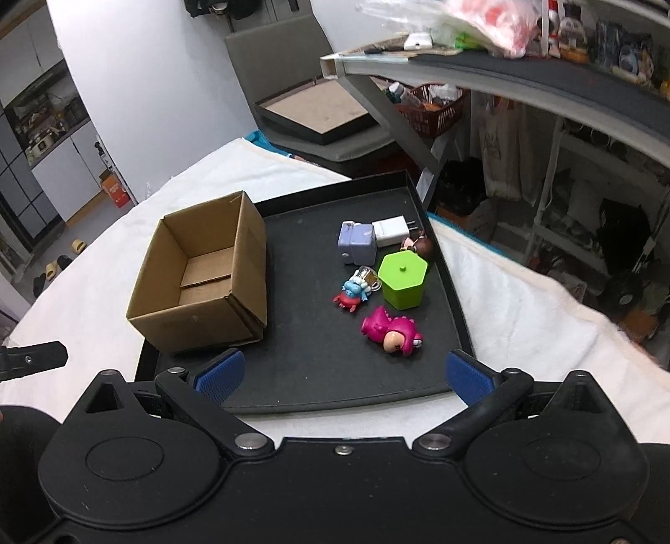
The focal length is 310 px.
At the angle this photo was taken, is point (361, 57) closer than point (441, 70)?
No

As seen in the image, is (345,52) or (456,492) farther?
(345,52)

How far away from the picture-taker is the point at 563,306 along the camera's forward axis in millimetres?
283

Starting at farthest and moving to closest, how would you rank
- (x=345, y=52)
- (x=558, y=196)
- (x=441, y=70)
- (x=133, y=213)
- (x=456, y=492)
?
(x=133, y=213) → (x=558, y=196) → (x=345, y=52) → (x=441, y=70) → (x=456, y=492)

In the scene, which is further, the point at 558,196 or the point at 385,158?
the point at 385,158

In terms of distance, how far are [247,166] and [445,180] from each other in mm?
490

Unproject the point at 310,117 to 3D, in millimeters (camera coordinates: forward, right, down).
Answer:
(757, -90, -425)

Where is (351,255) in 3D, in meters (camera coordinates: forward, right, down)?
(0.383, 0.010, -0.026)

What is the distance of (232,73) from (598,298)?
73.02 inches

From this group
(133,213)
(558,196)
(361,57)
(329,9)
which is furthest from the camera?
(329,9)

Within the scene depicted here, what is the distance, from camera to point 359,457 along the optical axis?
5.3cm

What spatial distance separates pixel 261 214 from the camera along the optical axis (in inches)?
19.35

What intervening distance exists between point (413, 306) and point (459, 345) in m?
0.069

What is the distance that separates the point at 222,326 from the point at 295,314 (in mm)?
91

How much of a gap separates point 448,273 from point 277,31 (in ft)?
3.153

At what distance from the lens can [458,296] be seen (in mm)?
334

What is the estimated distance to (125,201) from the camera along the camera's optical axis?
70.36 inches

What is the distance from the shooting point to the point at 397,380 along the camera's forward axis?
0.292 m

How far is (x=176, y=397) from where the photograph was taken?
0.069 metres

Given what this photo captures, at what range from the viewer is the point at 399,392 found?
0.875 ft

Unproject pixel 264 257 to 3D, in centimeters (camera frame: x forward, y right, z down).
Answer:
(38.4, -10.0, -2.4)

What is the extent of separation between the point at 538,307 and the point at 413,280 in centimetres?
14.5

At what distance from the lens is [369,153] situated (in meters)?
0.663
